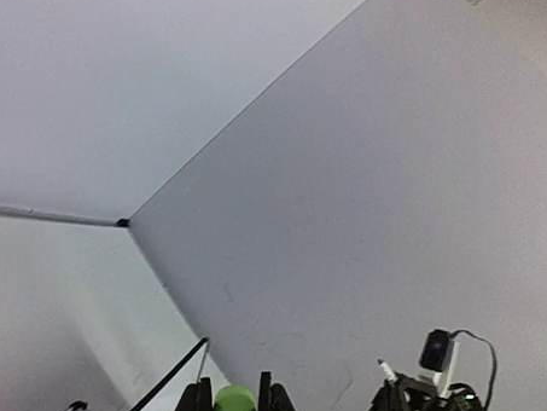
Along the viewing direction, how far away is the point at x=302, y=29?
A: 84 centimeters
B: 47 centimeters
A: 84 centimeters

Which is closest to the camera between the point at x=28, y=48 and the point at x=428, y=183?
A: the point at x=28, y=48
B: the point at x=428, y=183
A: the point at x=28, y=48

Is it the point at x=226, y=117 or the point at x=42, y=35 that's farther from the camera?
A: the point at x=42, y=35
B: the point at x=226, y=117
B: the point at x=226, y=117

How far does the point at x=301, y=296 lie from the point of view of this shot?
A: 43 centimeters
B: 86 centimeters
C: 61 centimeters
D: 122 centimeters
B: 86 centimeters

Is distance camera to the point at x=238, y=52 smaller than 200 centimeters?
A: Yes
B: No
A: Yes

